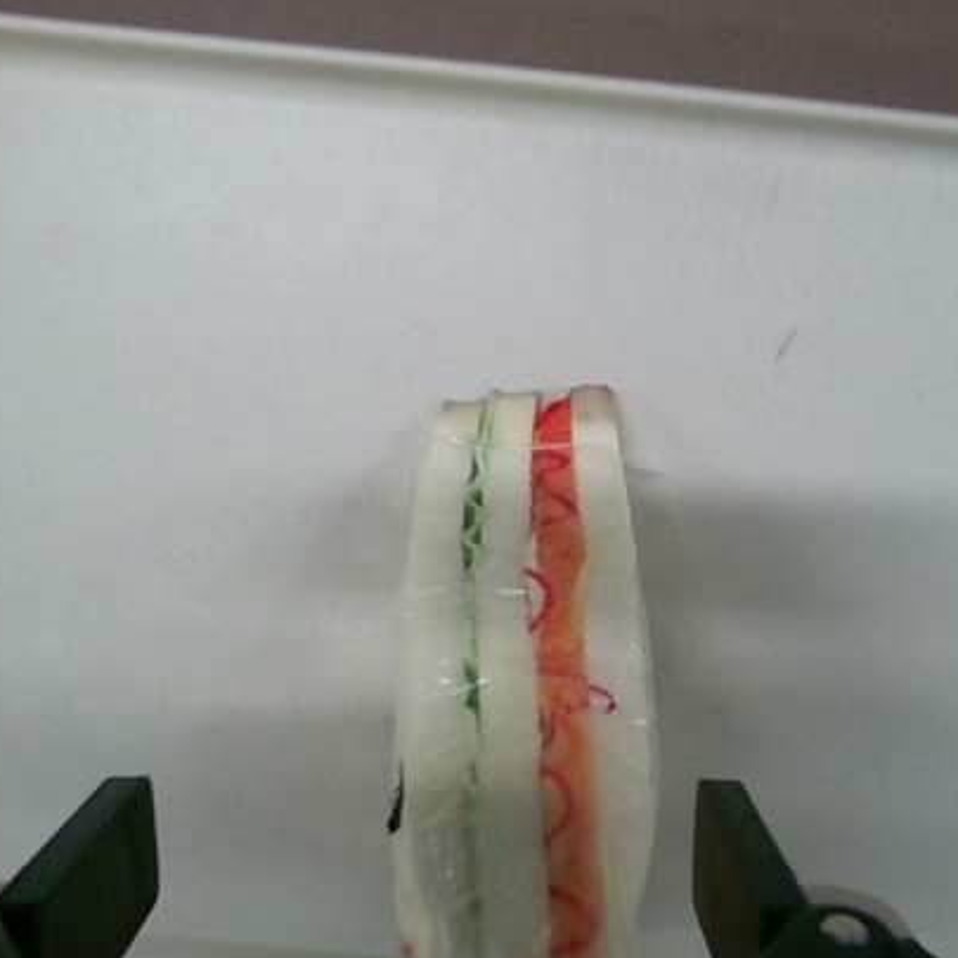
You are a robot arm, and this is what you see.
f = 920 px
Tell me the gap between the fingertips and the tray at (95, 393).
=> About 15 cm.
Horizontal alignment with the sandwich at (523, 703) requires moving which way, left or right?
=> Right.
